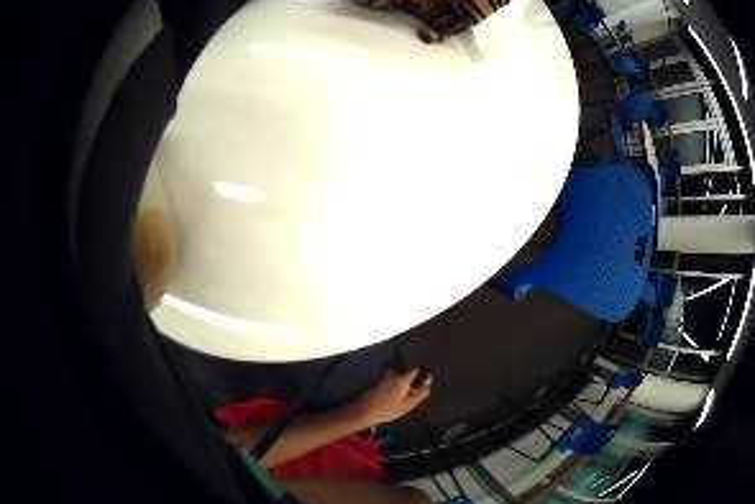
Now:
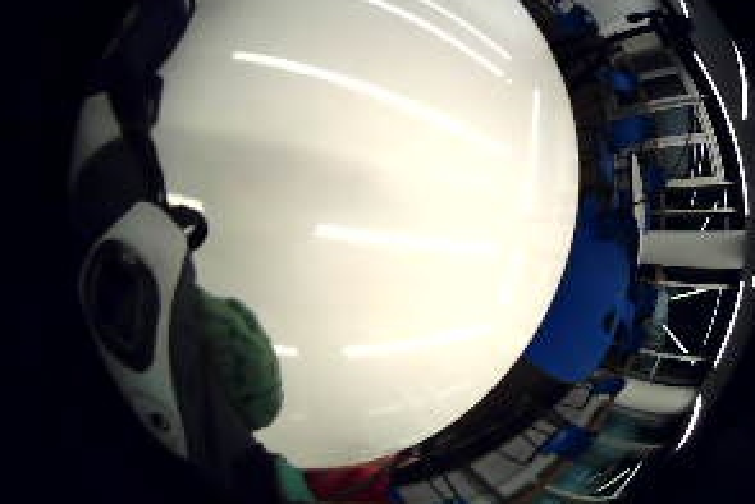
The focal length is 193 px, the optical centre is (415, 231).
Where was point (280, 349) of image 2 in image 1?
[282, 55]
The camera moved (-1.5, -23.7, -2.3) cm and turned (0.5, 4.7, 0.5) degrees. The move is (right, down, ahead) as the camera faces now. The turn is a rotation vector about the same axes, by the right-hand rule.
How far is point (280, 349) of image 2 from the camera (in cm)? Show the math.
In image 1: (282, 55)
Lens distortion: too large to triangulate
Depth ≈ 11.4 cm
